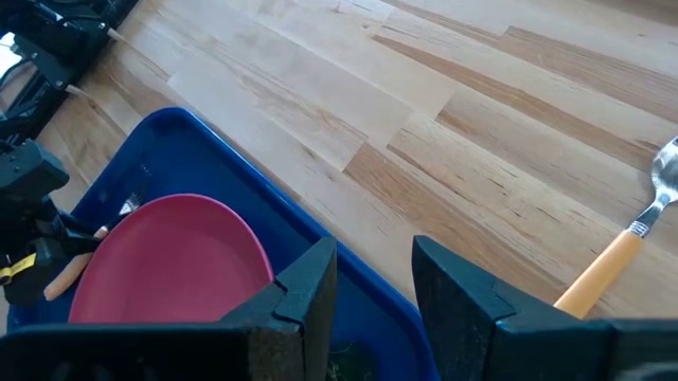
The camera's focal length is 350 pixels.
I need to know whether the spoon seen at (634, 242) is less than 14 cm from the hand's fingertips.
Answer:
No
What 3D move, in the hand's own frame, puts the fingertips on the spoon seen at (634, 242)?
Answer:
Right 19.5 cm / down 6.5 cm / forward 12.0 cm
